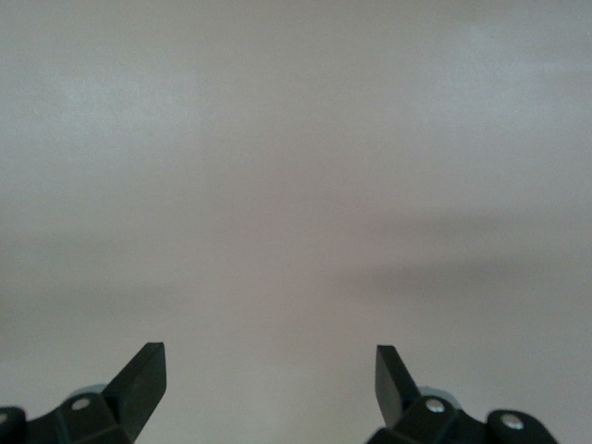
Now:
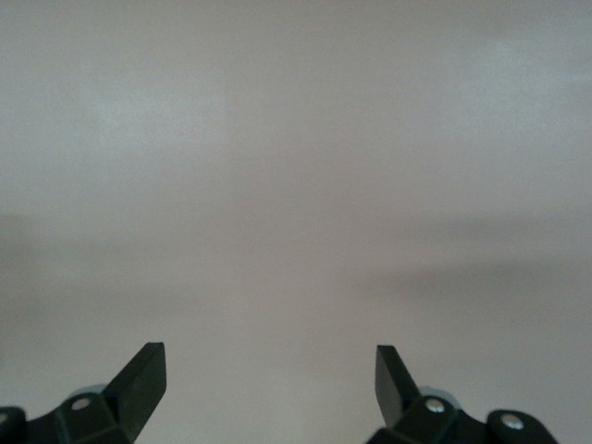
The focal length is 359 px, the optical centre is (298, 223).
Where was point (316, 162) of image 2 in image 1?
[290, 144]
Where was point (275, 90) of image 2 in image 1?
[248, 69]
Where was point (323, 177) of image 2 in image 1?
[297, 160]
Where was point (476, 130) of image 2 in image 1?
[451, 115]
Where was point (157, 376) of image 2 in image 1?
on the gripper
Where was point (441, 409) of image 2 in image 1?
on the gripper
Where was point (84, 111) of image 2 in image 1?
[45, 86]
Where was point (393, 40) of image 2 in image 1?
[369, 21]
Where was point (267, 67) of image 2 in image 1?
[240, 45]
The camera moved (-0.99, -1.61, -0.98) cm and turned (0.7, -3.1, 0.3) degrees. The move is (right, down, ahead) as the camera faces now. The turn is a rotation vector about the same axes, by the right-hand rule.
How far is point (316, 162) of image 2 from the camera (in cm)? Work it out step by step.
In image 1: (290, 144)
Lens distortion: small
With the camera's turn undone = (290, 144) rotated by (-0.7, 3.1, -0.3) degrees = (309, 149)
Disparity in y = 149 - 162 = -13 px
Pixels from centre = 149 - 223 = -74 px
Depth = (focal length · move down - pixels from centre · move ahead) / disparity = (359 · (-1.61) - (-74) · (-0.98)) / (-13) = (-577.99 - 72.52) / (-13) = -650.51 / (-13) = 50.0 cm
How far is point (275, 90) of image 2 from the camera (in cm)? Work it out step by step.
In image 1: (248, 69)
Lens distortion: small
With the camera's turn undone = (248, 69) rotated by (-0.7, 3.1, -0.3) degrees = (267, 75)
Disparity in y = 75 - 90 = -15 px
Pixels from centre = 75 - 223 = -148 px
Depth = (focal length · move down - pixels from centre · move ahead) / disparity = (359 · (-1.61) - (-148) · (-0.98)) / (-15) = (-577.99 - 145.04) / (-15) = -723.03 / (-15) = 48.2 cm
